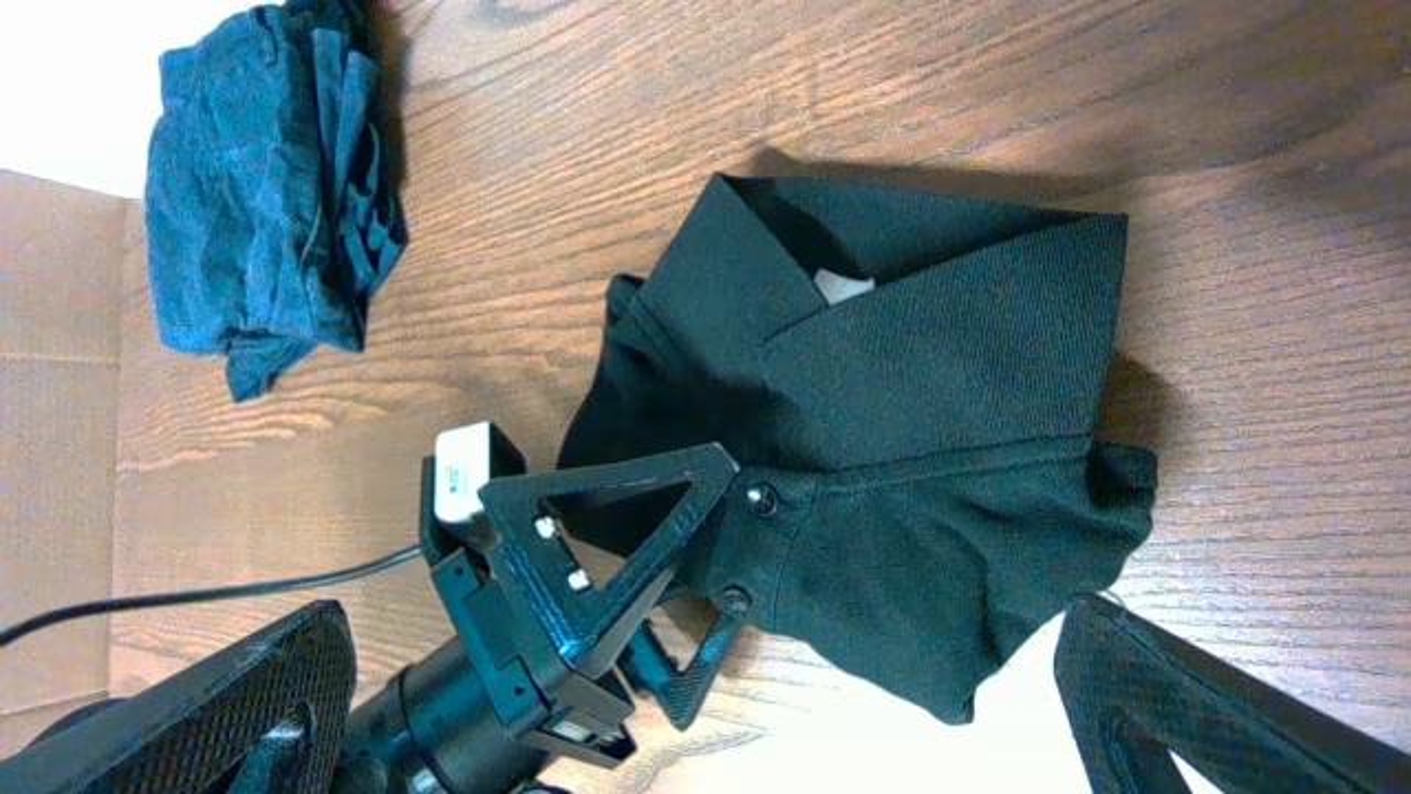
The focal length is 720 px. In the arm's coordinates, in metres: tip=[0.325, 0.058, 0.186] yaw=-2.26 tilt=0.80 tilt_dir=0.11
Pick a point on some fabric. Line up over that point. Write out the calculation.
Fabric: at (933, 508)
Spot straight below the gripper: (1006, 544)
Gap right in the image: about -0.022 m
Gap up in the image: about 0.011 m
Image right, in the arm's axes = (cos(yaw), sin(yaw)) = (cos(-2.26), sin(-2.26)) = (-0.636, -0.772)
Image up, in the arm's axes = (-sin(yaw), cos(yaw)) = (0.772, -0.636)
Move = gap right * image right + gap up * image up = -0.022 * (-0.636, -0.772) + 0.011 * (0.772, -0.636) = (0.022, 0.010) m
Target = tip + move = (0.325, 0.058) + (0.022, 0.010) = (0.347, 0.068) m
Length of the move = sqrt(0.022^2 + 0.010^2) = 0.024 m
Lined up already (within 0.02 m)? 0.024 >= 0.02, so no
